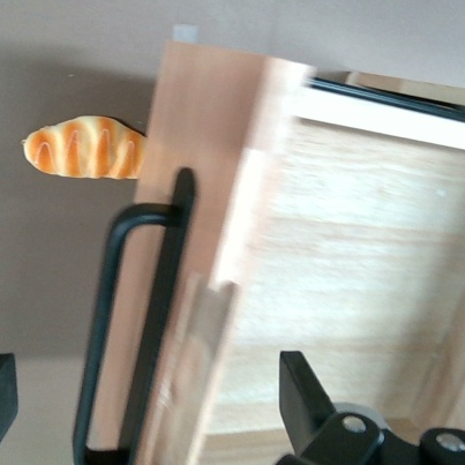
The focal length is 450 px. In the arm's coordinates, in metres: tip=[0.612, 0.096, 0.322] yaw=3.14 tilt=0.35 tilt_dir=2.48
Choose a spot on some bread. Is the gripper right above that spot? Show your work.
Bread: pixel (87, 148)
Spot straight below the gripper: (118, 261)
Error right in the image ~ 0.009 m (as if seen from straight overhead; perspective puts the point's pixel left of the landing spot)
Error up in the image ~ -0.007 m (as if seen from straight overhead; perspective puts the point's pixel above the landing spot)
Image right, in the arm's axes = (cos(yaw), sin(yaw)) = (cos(3.14), sin(3.14)) = (-1.000, 0.002)
Image up, in the arm's axes = (-sin(yaw), cos(yaw)) = (-0.002, -1.000)
Move = error right * image right + error up * image up = 0.009 * (-1.000, 0.002) + (-0.007) * (-0.002, -1.000) = (-0.009, 0.007) m
Target = tip + move = (0.612, 0.096) + (-0.009, 0.007) = (0.603, 0.103) m
Length of the move = sqrt((-0.009)**2 + 0.007**2) = 0.011 m
Lined up (within 0.02 m)? 0.011 < 0.02, so yes
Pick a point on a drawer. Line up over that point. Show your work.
Drawer: pixel (202, 211)
Spot straight below the gripper: (118, 261)
Error right in the image ~ 0.036 m
Error up in the image ~ 0.029 m
Image right, in the arm's axes = (cos(yaw), sin(yaw)) = (cos(3.14), sin(3.14)) = (-1.000, 0.002)
Image up, in the arm's axes = (-sin(yaw), cos(yaw)) = (-0.002, -1.000)
Move = error right * image right + error up * image up = 0.036 * (-1.000, 0.002) + 0.029 * (-0.002, -1.000) = (-0.036, -0.029) m
Target = tip + move = (0.612, 0.096) + (-0.036, -0.029) = (0.576, 0.067) m
Length of the move = sqrt((-0.036)**2 + (-0.029)**2) = 0.046 m
Already lined up (within 0.02 m)? 0.046 >= 0.02, so no
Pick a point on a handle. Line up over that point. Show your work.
Handle: pixel (151, 360)
Spot straight below the gripper: (118, 261)
Error right in the image ~ 0.012 m
Error up in the image ~ -0.052 m
Image right, in the arm's axes = (cos(yaw), sin(yaw)) = (cos(3.14), sin(3.14)) = (-1.000, 0.002)
Image up, in the arm's axes = (-sin(yaw), cos(yaw)) = (-0.002, -1.000)
Move = error right * image right + error up * image up = 0.012 * (-1.000, 0.002) + (-0.052) * (-0.002, -1.000) = (-0.012, 0.052) m
Target = tip + move = (0.612, 0.096) + (-0.012, 0.052) = (0.600, 0.148) m
Length of the move = sqrt((-0.012)**2 + 0.052**2) = 0.053 m
Already lined up (within 0.02 m)? 0.053 >= 0.02, so no
